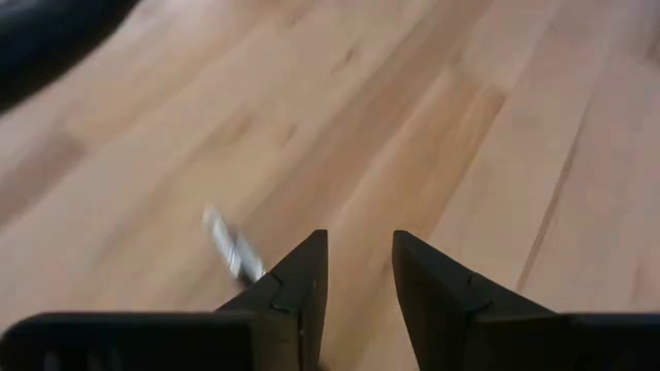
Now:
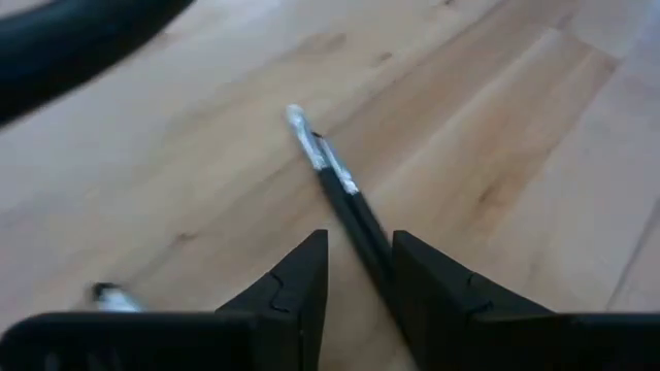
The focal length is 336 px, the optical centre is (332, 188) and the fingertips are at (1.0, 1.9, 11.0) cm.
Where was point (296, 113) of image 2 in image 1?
[212, 217]
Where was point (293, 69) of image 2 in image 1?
[208, 165]
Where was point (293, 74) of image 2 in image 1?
[208, 171]
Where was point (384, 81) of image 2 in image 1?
[291, 162]
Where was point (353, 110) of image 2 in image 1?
[266, 199]
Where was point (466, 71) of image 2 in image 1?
[369, 133]
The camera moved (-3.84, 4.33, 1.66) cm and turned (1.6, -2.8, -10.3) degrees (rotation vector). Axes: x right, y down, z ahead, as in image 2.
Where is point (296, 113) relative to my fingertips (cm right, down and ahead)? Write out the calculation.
Match in image 1: (212, 217)
Lens distortion: small
Without the rotation = (212, 217) rotated by (-1.6, 2.8, 10.3) degrees = (226, 206)
Shift in y = 206 - 113 = 93 px
Pixels from centre = 206 - 188 = 18 px
Depth = (focal length * move down - pixels from centre * move ahead) / shift = (336 * 4.33 - 18 * 1.66) / 93 = (1454.88 - 29.88) / 93 = 1425 / 93 = 15.3 cm
Right of the camera = (x - centre x) * depth / focal length = (296 - 332) * 15.3 / 336 = -1.6 cm
Down from the camera = (y - centre y) * depth / focal length = (113 - 188) * 15.3 / 336 = -3.4 cm
Offset = (right, down, depth) - fingertips = (-1.6, -3.4, 15.3) - (1.0, 1.9, 11.0) = (-2.6, -5.3, 4.3) cm
Between the fingers? no
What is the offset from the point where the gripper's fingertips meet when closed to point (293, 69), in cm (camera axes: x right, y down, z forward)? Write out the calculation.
Match in image 1: (208, 165)
Lens distortion: small
Without the rotation = (208, 165) rotated by (-1.6, 2.8, 10.3) degrees = (232, 155)
Shift in y = 155 - 69 = 86 px
Pixels from centre = 155 - 188 = -33 px
Depth = (focal length * move down - pixels from centre * move ahead) / shift = (336 * 4.33 - (-33) * 1.66) / 86 = (1454.88 - (-54.78)) / 86 = 1509.66 / 86 = 17.6 cm
Right of the camera = (x - centre x) * depth / focal length = (293 - 332) * 17.6 / 336 = -2.0 cm
Down from the camera = (y - centre y) * depth / focal length = (69 - 188) * 17.6 / 336 = -6.2 cm
Offset = (right, down, depth) - fingertips = (-2.0, -6.2, 17.6) - (1.0, 1.9, 11.0) = (-3.0, -8.1, 6.6) cm
Between the fingers? no
